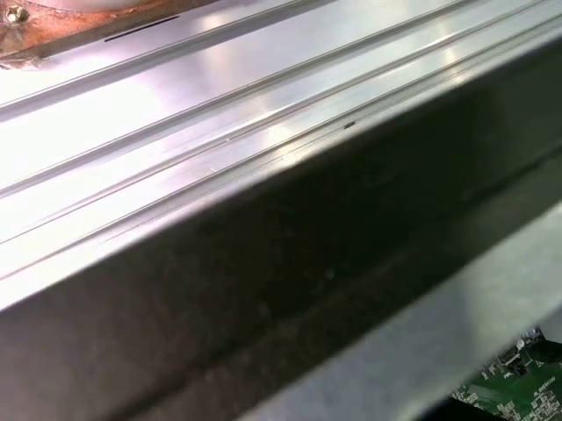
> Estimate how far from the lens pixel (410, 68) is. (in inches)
8.6 inches
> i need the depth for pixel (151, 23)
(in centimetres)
19.6 centimetres
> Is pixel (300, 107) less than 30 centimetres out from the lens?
yes
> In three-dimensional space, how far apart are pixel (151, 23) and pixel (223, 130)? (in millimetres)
75 millimetres
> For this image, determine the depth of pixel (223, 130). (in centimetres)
19.3 centimetres
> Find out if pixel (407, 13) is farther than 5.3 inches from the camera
yes
